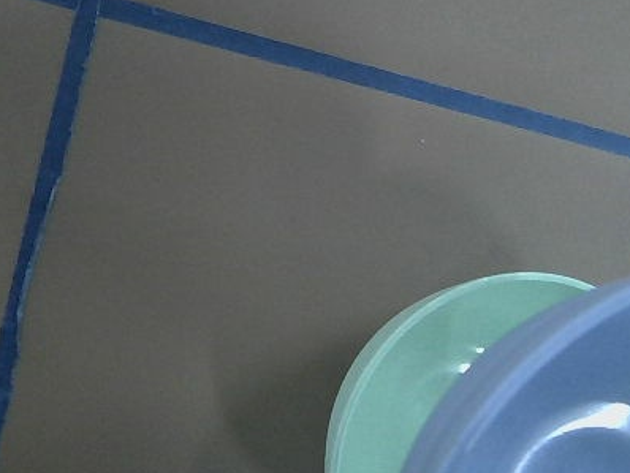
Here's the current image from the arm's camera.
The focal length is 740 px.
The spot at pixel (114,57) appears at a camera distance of 291 millimeters.
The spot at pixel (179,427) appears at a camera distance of 299 millimeters.
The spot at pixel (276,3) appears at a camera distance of 304 millimeters.
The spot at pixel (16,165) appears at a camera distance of 284 millimeters.
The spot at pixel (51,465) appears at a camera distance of 289 millimeters.
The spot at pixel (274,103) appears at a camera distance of 304 millimeters.
